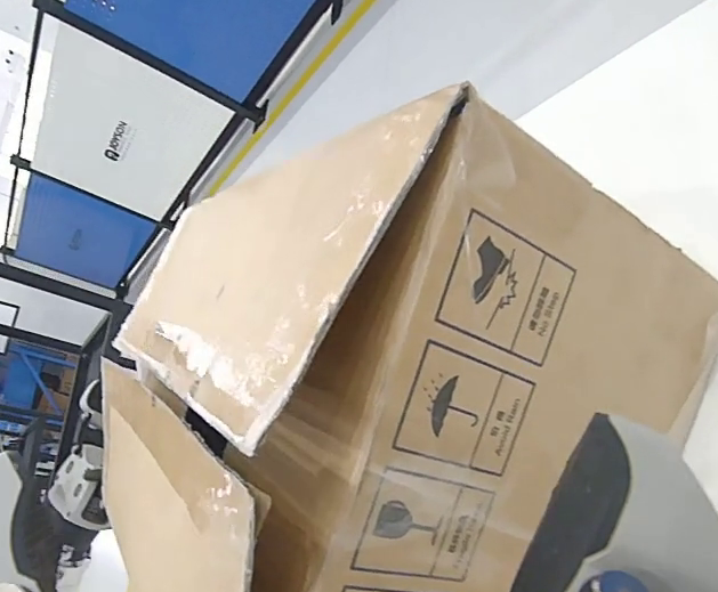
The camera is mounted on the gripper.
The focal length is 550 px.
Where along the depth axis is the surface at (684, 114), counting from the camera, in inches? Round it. 12 inches
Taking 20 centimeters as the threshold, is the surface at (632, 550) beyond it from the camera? no
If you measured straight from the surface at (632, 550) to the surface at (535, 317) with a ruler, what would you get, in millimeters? 117 millimeters
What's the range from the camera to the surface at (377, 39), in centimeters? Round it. 234 centimeters
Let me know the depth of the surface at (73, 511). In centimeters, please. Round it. 42 centimeters
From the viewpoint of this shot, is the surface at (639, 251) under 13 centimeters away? no
